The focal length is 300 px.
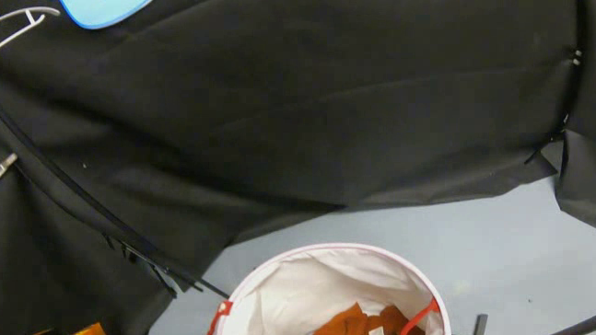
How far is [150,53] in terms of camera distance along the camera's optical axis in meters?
0.586

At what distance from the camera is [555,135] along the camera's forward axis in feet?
2.621

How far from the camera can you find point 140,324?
105.8 cm

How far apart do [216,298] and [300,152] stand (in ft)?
2.611

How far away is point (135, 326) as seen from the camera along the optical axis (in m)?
1.048

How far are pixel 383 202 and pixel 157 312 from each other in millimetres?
1132

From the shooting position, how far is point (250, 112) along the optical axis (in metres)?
0.712

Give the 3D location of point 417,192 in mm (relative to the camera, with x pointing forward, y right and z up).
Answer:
(933, 402, -86)

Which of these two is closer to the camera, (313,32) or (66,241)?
(313,32)

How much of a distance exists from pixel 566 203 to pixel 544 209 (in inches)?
4.66

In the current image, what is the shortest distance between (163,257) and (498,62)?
1269 mm

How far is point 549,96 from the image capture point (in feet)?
2.253

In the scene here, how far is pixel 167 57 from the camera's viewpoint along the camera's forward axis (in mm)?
597

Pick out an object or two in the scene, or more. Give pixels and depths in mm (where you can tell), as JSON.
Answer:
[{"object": "grey floor", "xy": [533, 269], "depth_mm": 673}, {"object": "hamper", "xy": [294, 296]}]

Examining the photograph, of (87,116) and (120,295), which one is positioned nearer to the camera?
(87,116)

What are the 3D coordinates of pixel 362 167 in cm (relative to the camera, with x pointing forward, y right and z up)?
(85.2, 18.8, 0.5)

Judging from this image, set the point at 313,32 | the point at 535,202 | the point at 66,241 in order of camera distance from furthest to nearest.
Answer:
the point at 535,202 > the point at 66,241 > the point at 313,32

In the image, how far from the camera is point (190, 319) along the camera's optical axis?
1.065 metres
